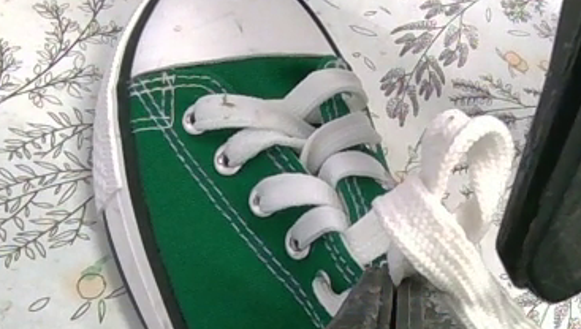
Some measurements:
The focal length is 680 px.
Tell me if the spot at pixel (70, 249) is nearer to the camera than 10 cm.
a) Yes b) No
b
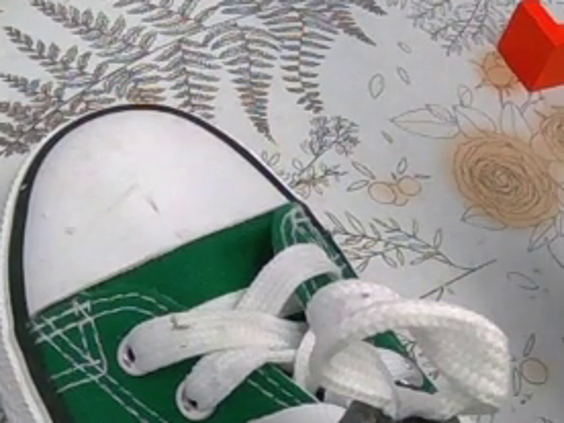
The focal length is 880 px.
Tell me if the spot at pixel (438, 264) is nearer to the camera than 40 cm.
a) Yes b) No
a
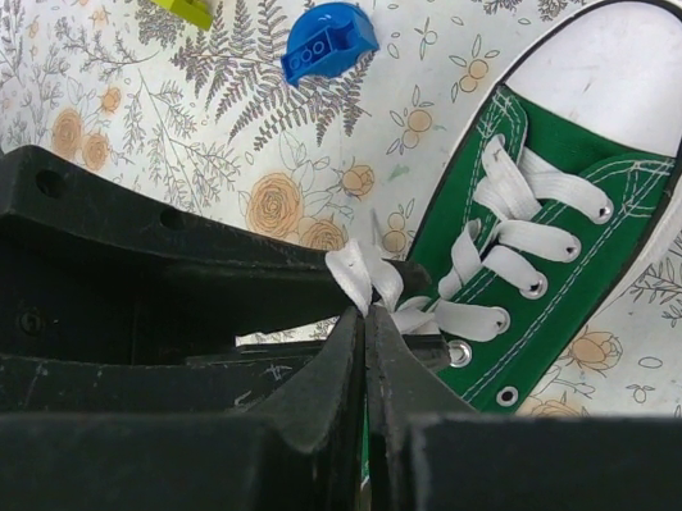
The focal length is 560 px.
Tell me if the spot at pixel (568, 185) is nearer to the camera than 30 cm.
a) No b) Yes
b
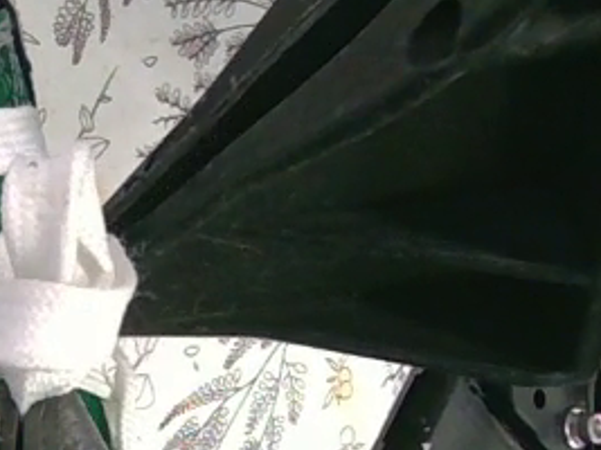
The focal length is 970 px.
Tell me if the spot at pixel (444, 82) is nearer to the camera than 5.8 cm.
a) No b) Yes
a
